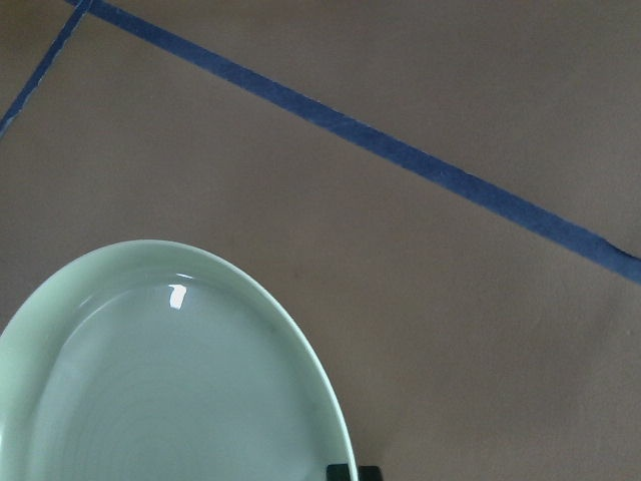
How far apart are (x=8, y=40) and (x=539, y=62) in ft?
0.99

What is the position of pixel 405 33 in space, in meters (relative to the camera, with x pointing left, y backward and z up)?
(-0.038, -0.209, 0.094)

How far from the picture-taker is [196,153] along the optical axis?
8.99 inches

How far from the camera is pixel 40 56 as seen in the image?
275 millimetres

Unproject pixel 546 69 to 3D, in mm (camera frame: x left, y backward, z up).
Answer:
(-92, -188, 70)

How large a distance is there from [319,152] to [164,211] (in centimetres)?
8.2

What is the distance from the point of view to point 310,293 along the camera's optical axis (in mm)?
197

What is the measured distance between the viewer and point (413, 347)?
0.595 ft

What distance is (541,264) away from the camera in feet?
0.57

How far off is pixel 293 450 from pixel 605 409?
0.369ft

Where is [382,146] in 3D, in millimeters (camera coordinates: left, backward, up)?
(-27, -202, 41)

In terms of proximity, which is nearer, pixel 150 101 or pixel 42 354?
pixel 42 354

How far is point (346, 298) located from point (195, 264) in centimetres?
6.5

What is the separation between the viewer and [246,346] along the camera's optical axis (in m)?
0.19

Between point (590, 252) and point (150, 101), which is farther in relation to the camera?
point (150, 101)

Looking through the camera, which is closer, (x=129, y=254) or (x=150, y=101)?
(x=129, y=254)

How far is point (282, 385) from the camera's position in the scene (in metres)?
0.18

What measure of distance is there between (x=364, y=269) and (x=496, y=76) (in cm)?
9.7

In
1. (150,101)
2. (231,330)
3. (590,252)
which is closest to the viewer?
(590,252)

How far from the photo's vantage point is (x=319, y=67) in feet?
0.71

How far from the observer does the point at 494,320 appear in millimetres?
175

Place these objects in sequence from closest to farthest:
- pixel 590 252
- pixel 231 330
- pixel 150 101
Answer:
pixel 590 252 < pixel 231 330 < pixel 150 101

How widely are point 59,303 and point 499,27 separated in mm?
225
